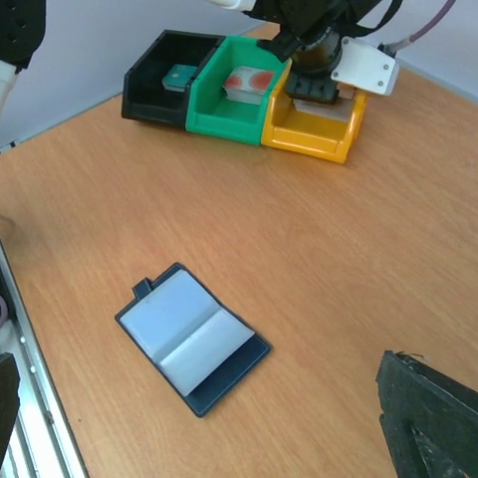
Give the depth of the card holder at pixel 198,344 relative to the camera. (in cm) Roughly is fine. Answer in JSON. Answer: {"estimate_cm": 42}
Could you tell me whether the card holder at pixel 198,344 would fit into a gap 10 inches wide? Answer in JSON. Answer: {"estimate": true}
